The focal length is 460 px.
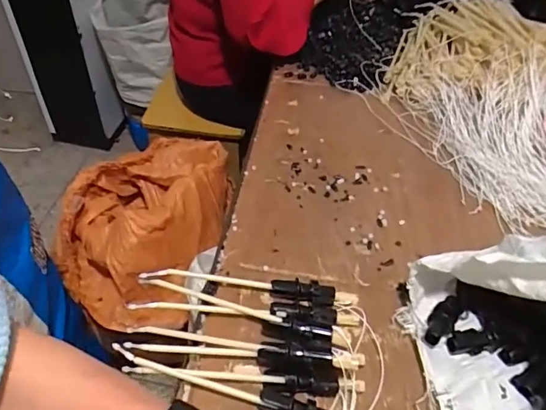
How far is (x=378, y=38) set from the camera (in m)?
0.893

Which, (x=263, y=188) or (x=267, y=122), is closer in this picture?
(x=263, y=188)

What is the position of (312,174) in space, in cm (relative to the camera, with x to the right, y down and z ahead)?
(5.3, -4.1, 62.9)

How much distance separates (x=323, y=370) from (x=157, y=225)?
410mm

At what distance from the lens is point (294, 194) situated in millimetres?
602

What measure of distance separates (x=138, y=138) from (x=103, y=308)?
774mm

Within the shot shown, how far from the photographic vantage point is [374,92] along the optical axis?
30.39 inches

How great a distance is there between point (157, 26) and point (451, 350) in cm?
107.7

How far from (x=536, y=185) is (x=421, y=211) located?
0.156m

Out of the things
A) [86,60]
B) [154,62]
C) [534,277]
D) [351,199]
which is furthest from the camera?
[86,60]

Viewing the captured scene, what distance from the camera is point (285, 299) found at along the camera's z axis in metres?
0.482

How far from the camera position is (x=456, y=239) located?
557 millimetres

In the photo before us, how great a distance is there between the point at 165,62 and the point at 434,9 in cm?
71.8

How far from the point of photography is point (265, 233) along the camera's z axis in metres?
0.553

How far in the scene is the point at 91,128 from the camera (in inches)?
63.18

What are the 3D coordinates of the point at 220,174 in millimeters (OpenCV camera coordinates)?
(-97, -55, 833)

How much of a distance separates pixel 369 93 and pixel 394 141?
0.123 m

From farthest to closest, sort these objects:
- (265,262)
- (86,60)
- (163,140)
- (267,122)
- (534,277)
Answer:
(86,60) > (163,140) > (267,122) > (265,262) > (534,277)

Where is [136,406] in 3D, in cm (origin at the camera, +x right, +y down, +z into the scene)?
(-9.1, 13.4, 29.9)

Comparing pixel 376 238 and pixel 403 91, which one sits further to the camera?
pixel 403 91

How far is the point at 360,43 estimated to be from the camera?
2.868ft

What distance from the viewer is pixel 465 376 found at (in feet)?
1.441
